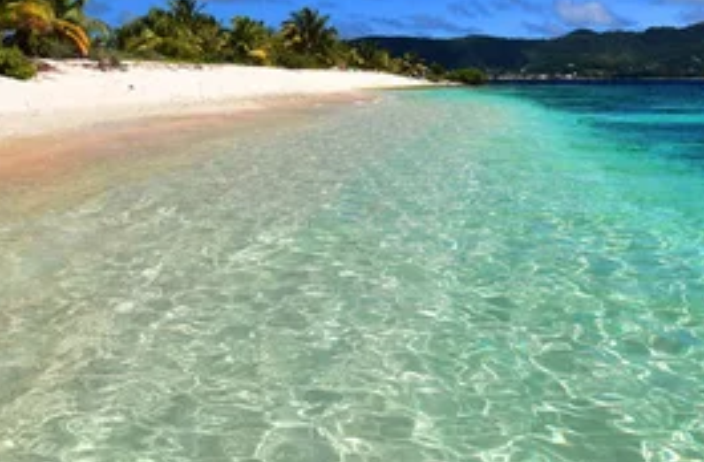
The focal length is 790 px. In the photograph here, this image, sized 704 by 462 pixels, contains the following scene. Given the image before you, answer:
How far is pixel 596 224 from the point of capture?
1133 centimetres

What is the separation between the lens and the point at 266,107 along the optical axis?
39023mm

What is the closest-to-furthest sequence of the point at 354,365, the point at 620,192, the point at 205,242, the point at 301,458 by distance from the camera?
the point at 301,458 → the point at 354,365 → the point at 205,242 → the point at 620,192

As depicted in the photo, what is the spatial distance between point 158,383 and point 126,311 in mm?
1632

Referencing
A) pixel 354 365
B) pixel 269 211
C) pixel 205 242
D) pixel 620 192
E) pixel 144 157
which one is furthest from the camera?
pixel 144 157

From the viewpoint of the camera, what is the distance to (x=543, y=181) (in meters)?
15.5

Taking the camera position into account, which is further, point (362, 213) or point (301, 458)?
point (362, 213)

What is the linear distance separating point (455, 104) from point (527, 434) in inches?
1779

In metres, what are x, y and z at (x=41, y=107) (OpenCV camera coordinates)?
(-11.39, -4.54, 28.18)

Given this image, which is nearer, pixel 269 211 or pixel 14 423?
pixel 14 423

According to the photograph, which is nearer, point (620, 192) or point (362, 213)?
point (362, 213)

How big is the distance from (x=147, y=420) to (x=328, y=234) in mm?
5342

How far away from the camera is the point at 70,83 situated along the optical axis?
3227 centimetres

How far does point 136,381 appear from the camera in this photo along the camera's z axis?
5660 mm

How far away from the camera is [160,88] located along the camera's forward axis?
126 ft

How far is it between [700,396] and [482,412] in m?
1.55

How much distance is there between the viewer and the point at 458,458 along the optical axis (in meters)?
4.80

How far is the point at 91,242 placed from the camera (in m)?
9.47

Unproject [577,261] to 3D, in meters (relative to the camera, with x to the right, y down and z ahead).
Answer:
(2.55, 0.31, 9.16)

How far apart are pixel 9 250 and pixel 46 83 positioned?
950 inches

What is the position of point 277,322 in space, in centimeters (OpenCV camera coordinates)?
(-65, 76, 696)

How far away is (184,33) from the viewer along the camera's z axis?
60.8 meters

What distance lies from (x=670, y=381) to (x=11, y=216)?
28.1 ft
